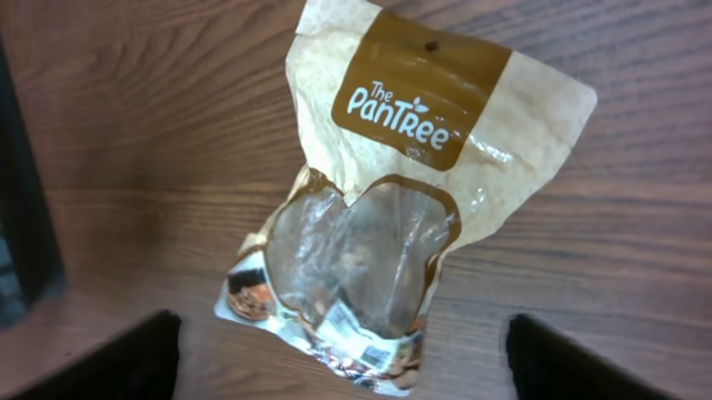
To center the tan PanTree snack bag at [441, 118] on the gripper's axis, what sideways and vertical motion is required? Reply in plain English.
The offset is 0.040 m right and 0.036 m up.
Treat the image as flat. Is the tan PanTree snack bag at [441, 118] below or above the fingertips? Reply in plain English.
In the image, the tan PanTree snack bag at [441, 118] is above the fingertips.
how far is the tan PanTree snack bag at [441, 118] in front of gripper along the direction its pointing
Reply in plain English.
The tan PanTree snack bag at [441, 118] is 0.092 m ahead.
